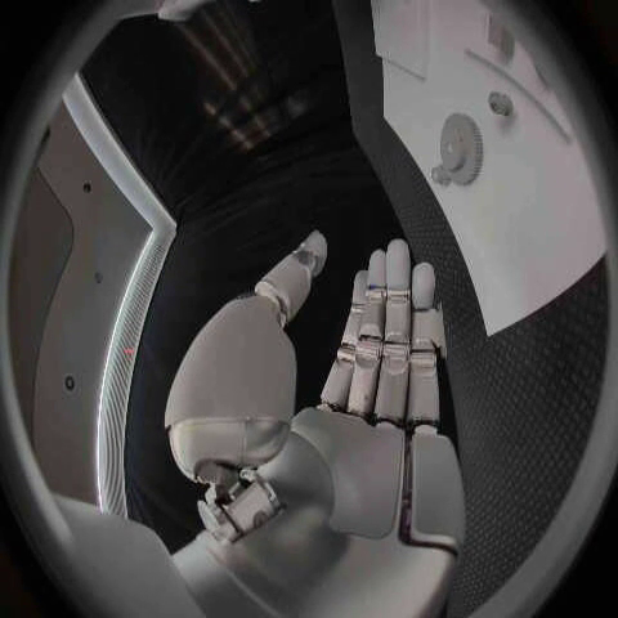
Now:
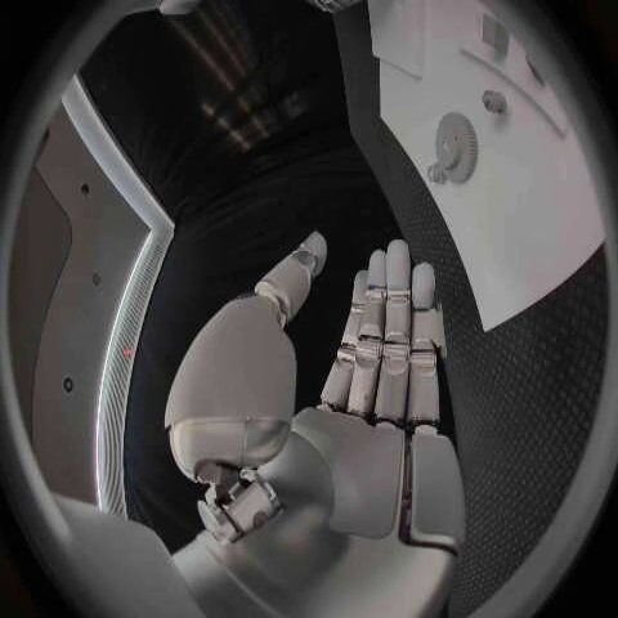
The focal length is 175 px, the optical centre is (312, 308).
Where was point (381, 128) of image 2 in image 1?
[384, 127]
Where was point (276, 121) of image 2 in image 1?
[277, 120]
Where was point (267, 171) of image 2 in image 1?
[268, 171]
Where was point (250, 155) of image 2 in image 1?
[251, 154]
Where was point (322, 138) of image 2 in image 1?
[324, 138]
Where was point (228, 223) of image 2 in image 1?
[229, 222]
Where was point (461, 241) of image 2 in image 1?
[464, 243]
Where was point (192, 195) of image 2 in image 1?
[193, 194]
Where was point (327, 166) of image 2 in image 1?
[329, 166]
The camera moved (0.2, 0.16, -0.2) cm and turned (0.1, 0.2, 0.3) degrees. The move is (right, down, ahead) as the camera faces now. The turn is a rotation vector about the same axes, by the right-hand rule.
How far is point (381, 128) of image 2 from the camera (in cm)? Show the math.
Same point in image 1: (384, 127)
Lens distortion: too large to triangulate
Estimated depth ~ 29.3 cm
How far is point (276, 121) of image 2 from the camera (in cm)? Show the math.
Same point in image 1: (277, 120)
Lens distortion: too large to triangulate
Estimated depth ~ 98.6 cm
